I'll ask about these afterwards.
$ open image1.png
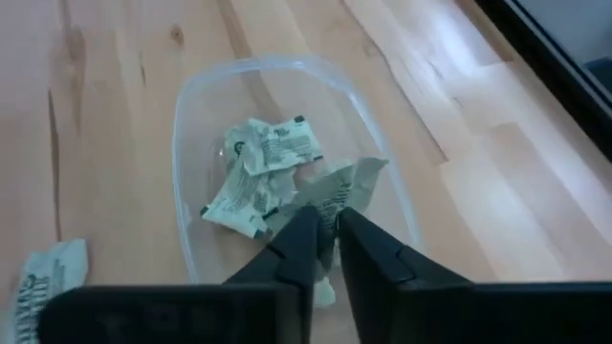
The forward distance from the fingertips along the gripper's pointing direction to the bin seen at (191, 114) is 10.3 cm.
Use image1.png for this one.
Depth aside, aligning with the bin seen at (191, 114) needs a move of 8.3 cm left and 1.9 cm up.
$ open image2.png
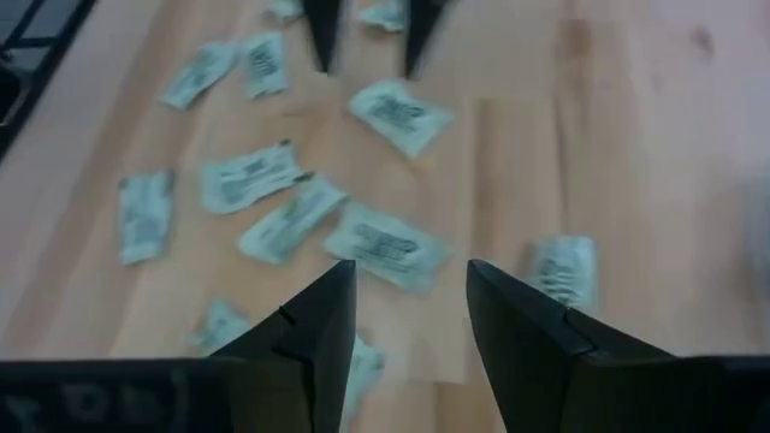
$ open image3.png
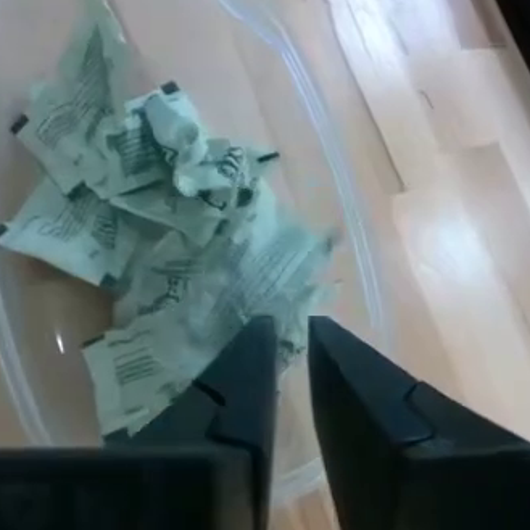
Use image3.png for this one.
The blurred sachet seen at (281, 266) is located 3.6 cm from the end effector's fingertips.
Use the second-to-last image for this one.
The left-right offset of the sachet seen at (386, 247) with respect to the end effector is 0.9 cm left.
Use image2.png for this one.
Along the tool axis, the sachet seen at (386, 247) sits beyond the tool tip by 8.0 cm.
